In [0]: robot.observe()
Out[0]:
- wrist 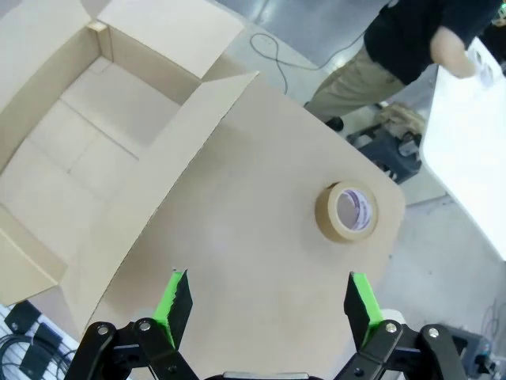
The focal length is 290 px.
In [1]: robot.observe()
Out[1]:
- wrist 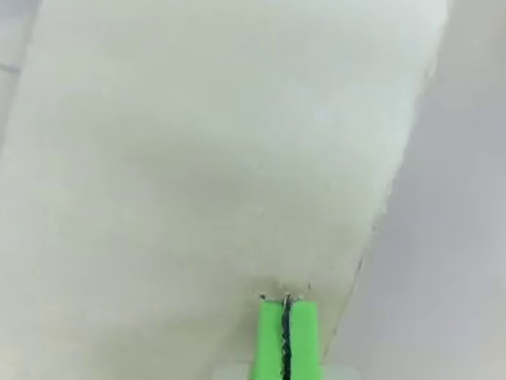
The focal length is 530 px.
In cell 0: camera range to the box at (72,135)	429 mm
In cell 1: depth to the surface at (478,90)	295 mm
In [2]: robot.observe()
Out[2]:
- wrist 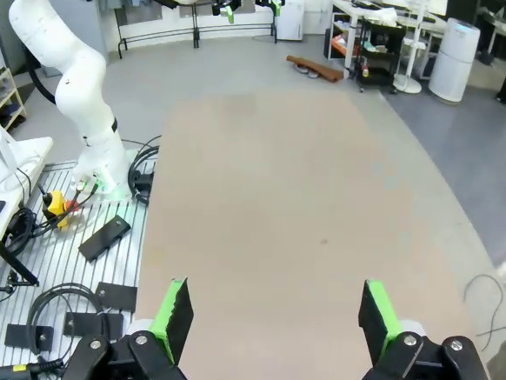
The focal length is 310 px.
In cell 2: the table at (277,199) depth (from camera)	672 mm
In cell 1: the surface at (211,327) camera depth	145 mm
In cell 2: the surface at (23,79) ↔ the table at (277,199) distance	4719 mm
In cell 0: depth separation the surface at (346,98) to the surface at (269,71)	491 mm
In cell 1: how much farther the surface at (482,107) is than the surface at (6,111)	44 mm
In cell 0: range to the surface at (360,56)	953 mm
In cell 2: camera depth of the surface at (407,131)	2361 mm
